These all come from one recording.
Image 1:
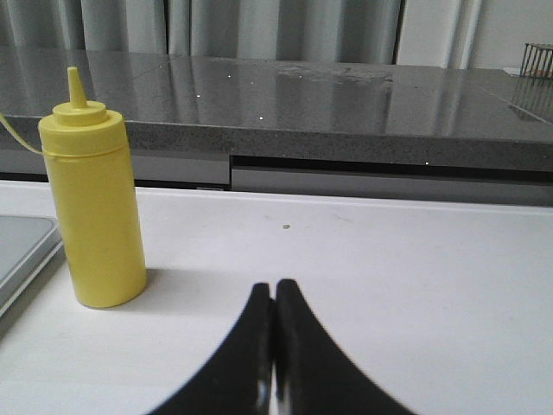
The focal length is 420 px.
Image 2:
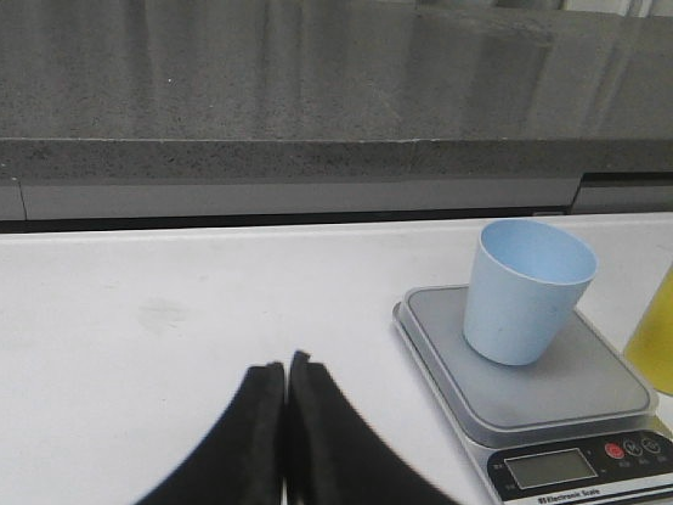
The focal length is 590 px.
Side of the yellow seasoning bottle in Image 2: right.
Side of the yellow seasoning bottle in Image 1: left.
